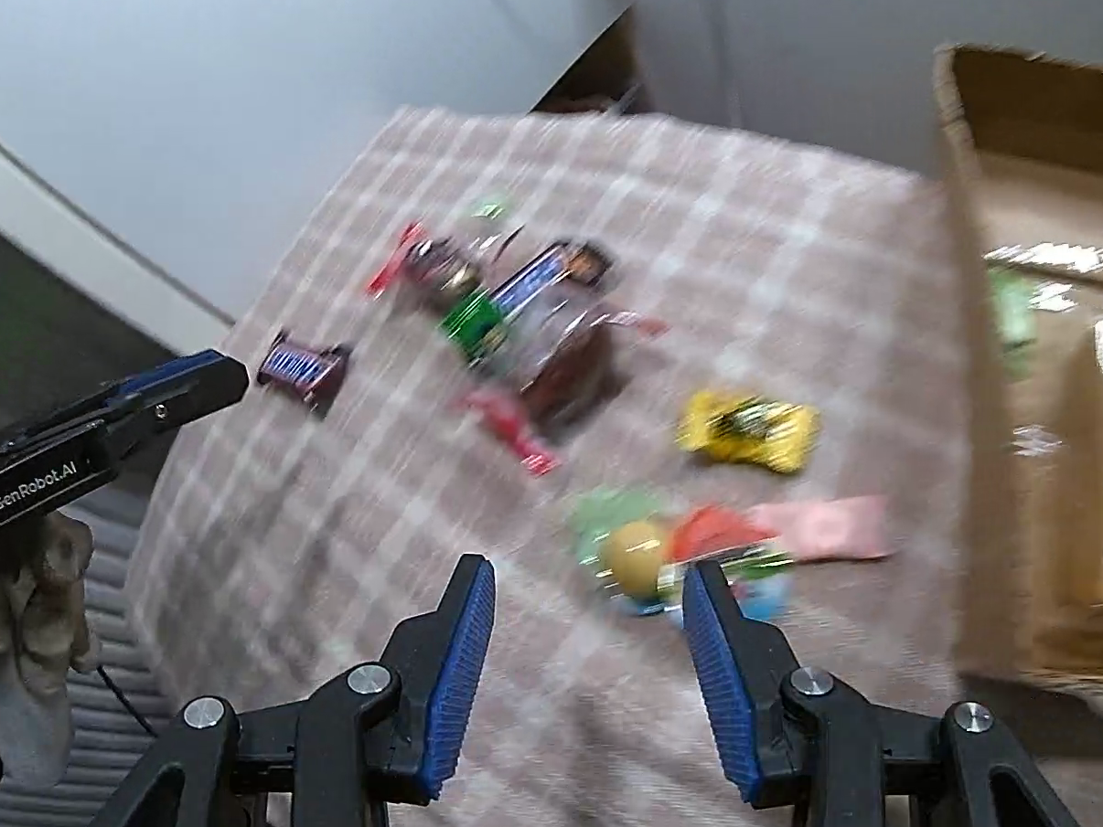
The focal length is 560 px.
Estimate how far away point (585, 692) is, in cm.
18.8
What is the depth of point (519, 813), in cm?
17.6
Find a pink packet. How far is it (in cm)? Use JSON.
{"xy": [815, 531], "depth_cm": 18.1}
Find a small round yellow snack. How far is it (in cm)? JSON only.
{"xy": [632, 552], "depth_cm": 18.9}
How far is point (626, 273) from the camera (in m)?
0.254
